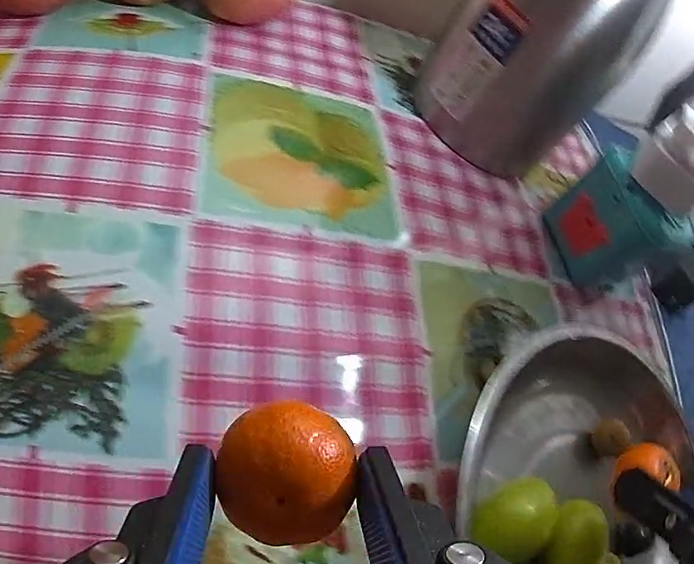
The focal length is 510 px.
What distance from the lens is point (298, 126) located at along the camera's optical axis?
301mm

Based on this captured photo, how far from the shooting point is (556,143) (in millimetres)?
357

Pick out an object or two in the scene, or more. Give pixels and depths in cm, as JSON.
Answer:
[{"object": "tall steel thermos jug", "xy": [559, 32], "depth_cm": 27.1}, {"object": "round orange mandarin", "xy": [287, 472], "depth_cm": 10.5}]

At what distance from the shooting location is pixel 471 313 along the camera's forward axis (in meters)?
0.289

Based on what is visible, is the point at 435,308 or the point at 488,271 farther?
the point at 488,271

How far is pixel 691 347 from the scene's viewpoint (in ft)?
1.304

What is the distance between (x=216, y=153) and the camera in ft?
0.873

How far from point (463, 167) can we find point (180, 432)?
265mm

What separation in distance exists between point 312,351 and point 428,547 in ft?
0.523

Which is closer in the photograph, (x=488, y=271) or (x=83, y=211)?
(x=83, y=211)

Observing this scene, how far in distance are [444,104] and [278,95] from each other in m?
0.119

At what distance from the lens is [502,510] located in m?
0.207

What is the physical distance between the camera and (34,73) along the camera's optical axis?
244mm

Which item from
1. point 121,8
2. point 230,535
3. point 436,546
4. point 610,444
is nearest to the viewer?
point 436,546

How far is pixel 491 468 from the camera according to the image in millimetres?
246

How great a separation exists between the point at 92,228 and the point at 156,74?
0.120 metres

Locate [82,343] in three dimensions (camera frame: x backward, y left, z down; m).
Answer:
(-0.193, 0.111, 0.025)

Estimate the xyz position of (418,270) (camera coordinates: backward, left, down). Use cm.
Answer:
(-28.7, -4.1, -0.7)
